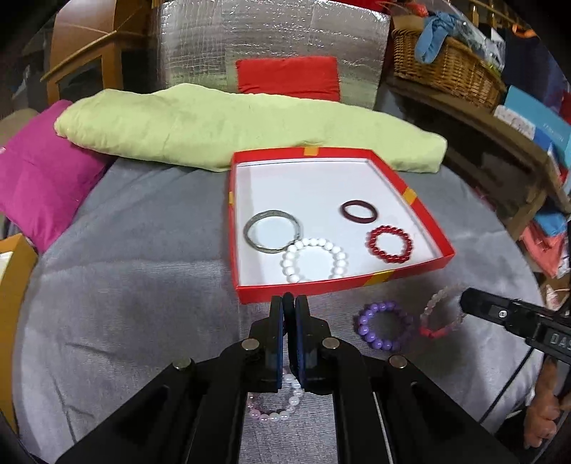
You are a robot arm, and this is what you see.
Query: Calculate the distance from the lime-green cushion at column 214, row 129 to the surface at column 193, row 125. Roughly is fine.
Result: ~0.04 m
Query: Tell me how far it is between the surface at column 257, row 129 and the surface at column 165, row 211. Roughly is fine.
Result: ~0.22 m
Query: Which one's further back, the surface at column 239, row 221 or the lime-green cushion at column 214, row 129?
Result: The lime-green cushion at column 214, row 129
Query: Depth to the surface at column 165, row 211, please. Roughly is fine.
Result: ~0.28 m
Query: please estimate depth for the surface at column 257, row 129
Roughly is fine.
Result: ~0.36 m
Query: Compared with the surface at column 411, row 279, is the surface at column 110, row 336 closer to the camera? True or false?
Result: True
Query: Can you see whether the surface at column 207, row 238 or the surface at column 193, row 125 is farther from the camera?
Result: The surface at column 193, row 125
